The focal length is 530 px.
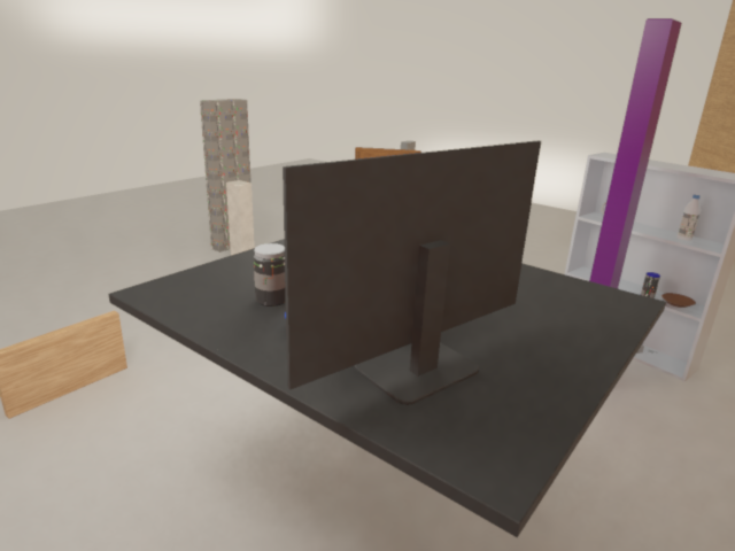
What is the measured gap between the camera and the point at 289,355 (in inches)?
34.39

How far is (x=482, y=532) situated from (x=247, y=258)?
1.15 meters

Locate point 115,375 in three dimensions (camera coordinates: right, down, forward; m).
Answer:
(-1.151, 0.459, 2.434)

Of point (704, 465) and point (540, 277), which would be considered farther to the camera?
point (704, 465)

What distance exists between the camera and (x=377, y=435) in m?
0.91

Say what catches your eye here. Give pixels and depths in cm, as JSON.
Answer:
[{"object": "monitor", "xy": [401, 261], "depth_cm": 96.4}, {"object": "jar", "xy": [270, 274], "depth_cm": 130.9}]

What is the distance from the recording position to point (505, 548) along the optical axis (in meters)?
1.66

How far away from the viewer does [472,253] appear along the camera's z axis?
1.09m

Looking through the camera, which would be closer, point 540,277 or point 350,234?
point 350,234

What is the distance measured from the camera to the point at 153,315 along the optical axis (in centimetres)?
128.2

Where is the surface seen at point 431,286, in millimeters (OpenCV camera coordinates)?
(119, 20, 998)

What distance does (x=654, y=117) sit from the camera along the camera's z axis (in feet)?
6.78

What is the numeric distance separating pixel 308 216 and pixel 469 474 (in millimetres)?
472

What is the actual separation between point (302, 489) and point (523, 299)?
101.9 centimetres

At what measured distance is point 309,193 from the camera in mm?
794

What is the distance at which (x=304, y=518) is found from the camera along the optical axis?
5.693ft

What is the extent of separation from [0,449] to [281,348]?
1502 mm

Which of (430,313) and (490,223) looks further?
(490,223)
